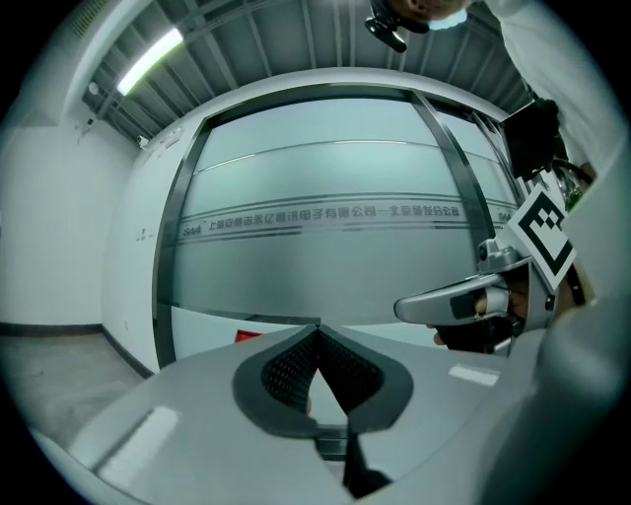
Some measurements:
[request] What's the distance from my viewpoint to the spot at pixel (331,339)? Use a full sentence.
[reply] From the viewpoint of this photo, the spot at pixel (331,339) is 8.6 cm away.
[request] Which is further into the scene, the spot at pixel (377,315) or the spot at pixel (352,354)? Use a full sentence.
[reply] Between the spot at pixel (377,315) and the spot at pixel (352,354), the more distant from the lens is the spot at pixel (377,315).
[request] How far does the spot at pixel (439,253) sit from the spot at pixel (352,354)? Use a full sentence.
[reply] The 3D distance between the spot at pixel (352,354) and the spot at pixel (439,253) comes to 85.0 cm.
